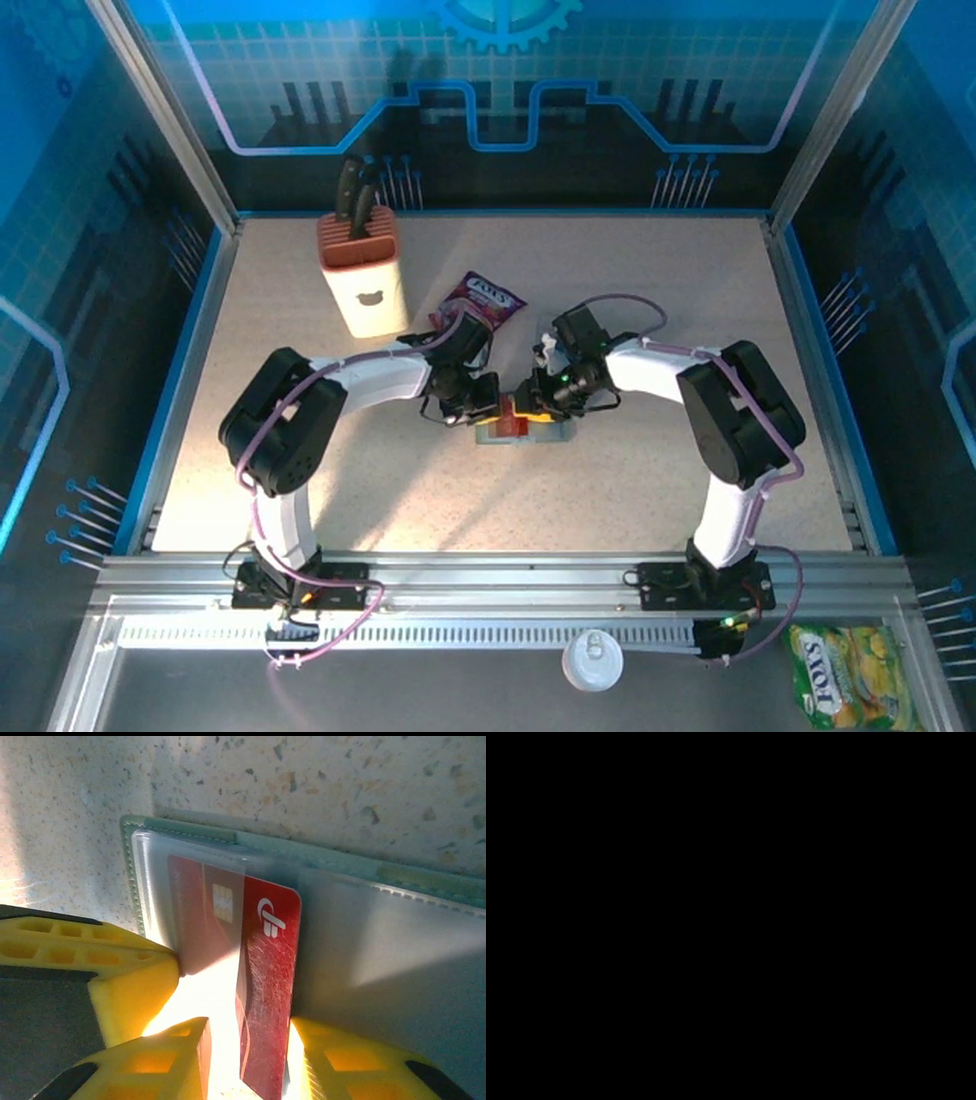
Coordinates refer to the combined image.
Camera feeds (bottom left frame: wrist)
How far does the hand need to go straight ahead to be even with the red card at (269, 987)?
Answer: 7 millimeters.
